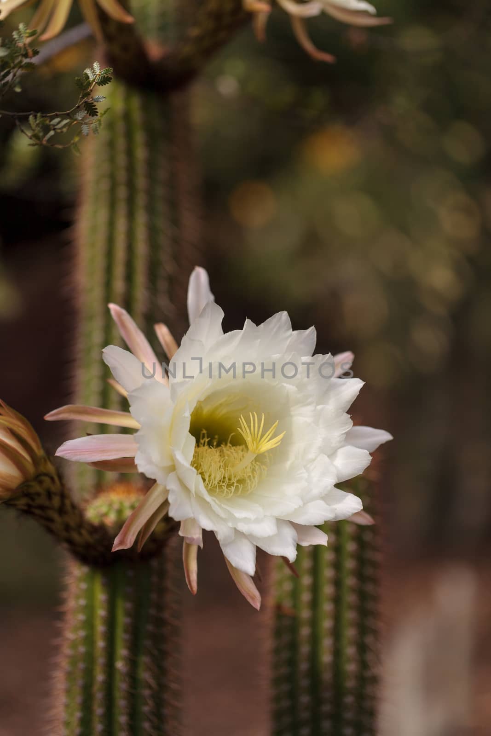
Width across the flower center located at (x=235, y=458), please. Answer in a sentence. A grasp on the flower center located at (x=235, y=458) requires a jaw opening of about 4.6 centimeters.
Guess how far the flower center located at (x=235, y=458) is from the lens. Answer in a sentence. The flower center located at (x=235, y=458) appears at a camera distance of 51.4 centimeters.
